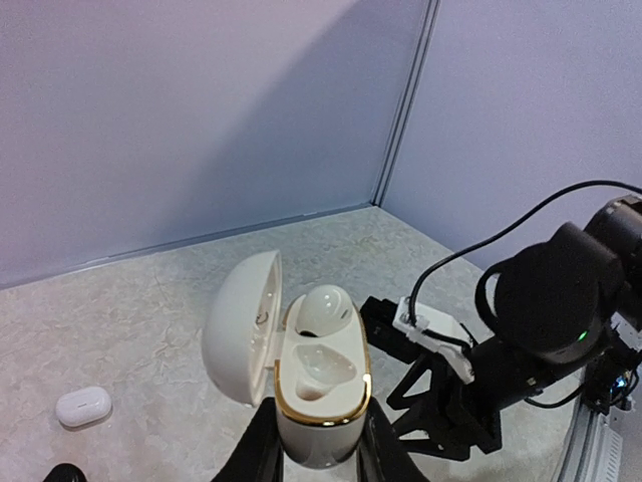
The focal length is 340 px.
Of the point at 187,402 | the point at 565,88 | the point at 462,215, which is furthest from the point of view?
the point at 462,215

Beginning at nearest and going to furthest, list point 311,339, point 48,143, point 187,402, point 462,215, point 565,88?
point 311,339 < point 187,402 < point 48,143 < point 565,88 < point 462,215

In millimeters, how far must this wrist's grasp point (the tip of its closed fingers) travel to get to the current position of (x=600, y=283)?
144

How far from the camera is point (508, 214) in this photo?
2.571 feet

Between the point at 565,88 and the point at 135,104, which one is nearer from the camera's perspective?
the point at 135,104

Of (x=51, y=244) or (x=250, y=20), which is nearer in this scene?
(x=51, y=244)

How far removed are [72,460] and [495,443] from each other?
38.7cm

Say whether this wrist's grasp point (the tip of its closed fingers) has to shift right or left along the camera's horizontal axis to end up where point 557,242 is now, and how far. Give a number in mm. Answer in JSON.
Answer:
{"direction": "right", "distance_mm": 123}

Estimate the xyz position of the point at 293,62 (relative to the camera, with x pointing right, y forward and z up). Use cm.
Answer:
(-4.9, 61.6, 34.4)

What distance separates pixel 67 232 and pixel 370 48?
2.464 feet

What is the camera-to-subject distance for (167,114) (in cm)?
50.0

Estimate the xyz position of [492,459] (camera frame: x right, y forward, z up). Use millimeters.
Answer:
(226, 339, -288)

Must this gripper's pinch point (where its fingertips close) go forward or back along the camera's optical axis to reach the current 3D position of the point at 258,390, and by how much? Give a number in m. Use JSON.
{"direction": "back", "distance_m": 0.020}

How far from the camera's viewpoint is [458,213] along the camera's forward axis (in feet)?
2.903

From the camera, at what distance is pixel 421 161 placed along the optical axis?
0.941 meters

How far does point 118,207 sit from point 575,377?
2.953 ft

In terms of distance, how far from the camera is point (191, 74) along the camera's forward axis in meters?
0.493

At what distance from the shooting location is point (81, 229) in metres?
0.482

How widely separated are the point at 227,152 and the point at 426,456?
0.594 m

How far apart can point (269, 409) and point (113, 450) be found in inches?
12.53

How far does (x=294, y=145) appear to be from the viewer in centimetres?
73.1

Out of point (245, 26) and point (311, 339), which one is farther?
point (245, 26)

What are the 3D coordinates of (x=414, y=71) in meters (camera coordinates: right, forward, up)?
(0.275, 0.871, 0.470)

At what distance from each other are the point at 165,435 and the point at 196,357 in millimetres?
119

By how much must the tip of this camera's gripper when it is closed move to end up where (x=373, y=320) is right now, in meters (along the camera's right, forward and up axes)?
(0.037, 0.134, -0.004)

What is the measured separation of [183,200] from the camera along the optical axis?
0.604 meters

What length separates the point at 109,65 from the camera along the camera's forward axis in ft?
1.293
